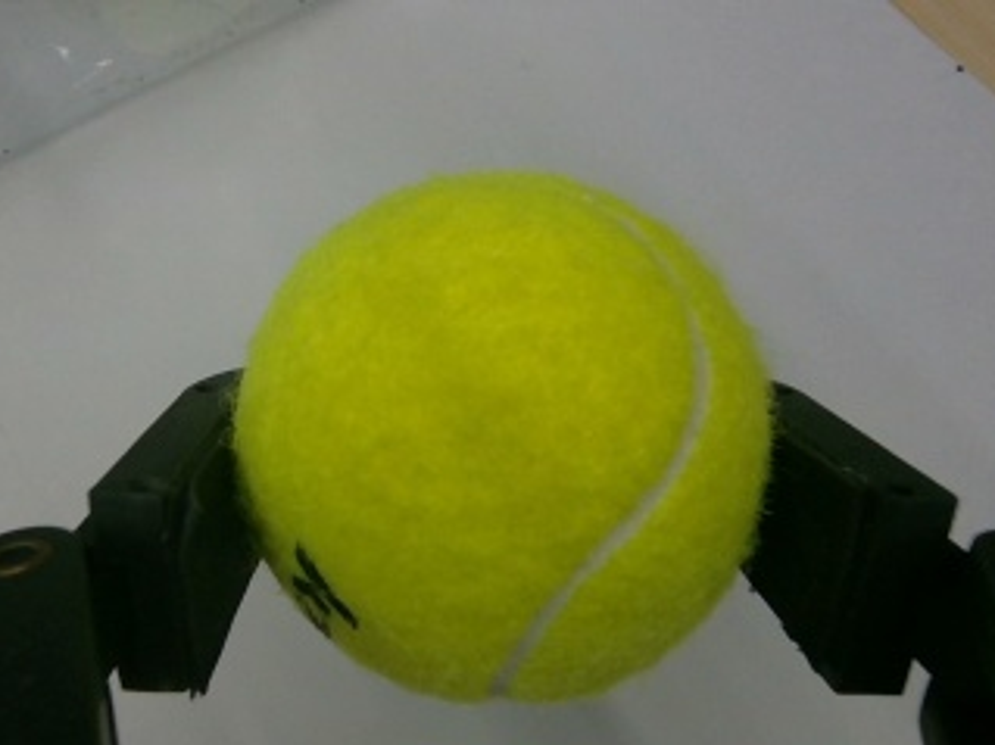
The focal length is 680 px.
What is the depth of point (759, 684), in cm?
15.9
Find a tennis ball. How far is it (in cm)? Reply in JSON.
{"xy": [500, 437], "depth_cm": 6.2}
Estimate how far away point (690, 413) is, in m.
0.065
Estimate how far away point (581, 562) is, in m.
0.063
